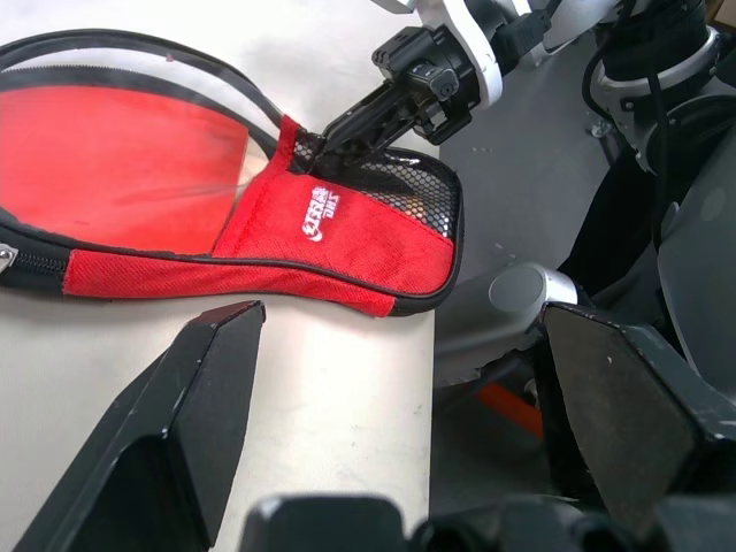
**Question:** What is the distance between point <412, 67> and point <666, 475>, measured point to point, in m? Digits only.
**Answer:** 0.21

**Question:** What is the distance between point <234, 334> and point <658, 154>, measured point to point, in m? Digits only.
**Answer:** 0.32

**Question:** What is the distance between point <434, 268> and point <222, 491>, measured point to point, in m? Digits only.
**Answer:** 0.18

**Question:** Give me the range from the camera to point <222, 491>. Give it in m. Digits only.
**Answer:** 0.07

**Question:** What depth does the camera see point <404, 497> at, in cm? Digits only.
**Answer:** 19

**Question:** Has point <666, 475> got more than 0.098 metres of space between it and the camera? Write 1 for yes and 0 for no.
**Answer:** 0

